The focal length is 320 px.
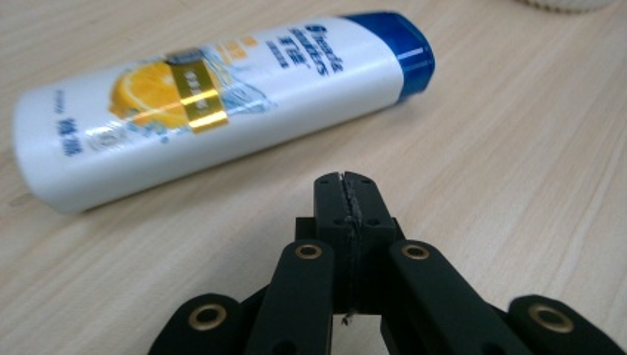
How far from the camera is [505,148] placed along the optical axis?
0.163 m

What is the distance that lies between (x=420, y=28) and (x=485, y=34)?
1.67 inches

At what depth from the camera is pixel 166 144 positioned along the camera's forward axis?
0.385ft

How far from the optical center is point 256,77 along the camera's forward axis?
0.127 metres

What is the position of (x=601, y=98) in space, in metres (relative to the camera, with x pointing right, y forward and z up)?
(0.166, 0.184, 0.046)

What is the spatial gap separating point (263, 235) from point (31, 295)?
0.087 meters

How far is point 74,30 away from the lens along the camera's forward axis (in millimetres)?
179

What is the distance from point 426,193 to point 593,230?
3.08 inches

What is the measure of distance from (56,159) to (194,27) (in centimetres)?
11.6

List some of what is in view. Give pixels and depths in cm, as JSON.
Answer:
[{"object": "bottle", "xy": [215, 95], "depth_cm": 12.2}]

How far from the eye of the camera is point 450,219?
0.470ft

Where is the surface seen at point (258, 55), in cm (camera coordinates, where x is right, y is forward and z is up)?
(-2.3, 13.1, 5.0)

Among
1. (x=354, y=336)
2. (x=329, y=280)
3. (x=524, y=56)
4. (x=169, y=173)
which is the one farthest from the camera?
(x=524, y=56)

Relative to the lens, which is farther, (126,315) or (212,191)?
(212,191)

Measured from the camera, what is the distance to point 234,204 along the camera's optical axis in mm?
139

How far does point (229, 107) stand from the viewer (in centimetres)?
12.3

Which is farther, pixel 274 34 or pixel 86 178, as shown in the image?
pixel 274 34

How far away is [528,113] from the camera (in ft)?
0.574
